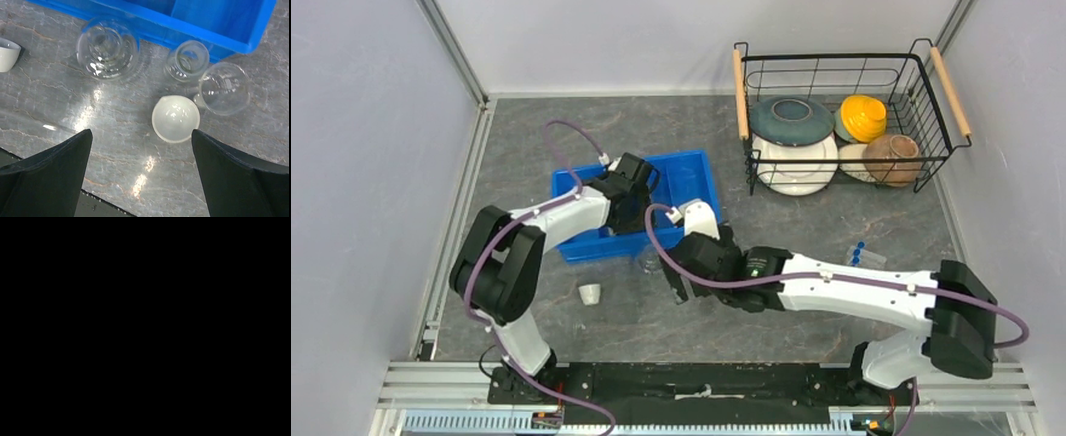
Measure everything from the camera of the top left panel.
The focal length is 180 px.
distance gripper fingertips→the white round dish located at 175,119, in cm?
11
